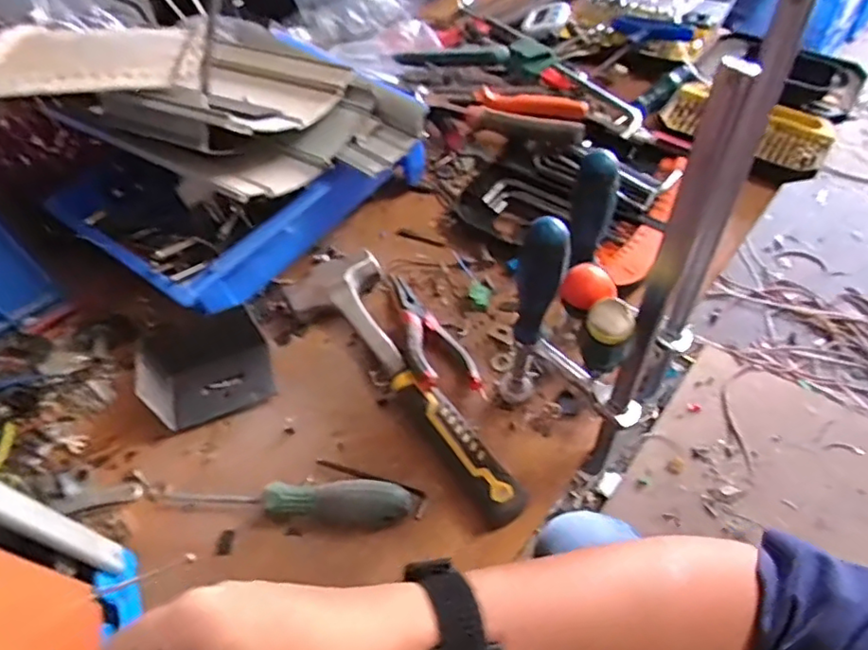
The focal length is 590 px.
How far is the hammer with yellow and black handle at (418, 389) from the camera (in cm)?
50.5
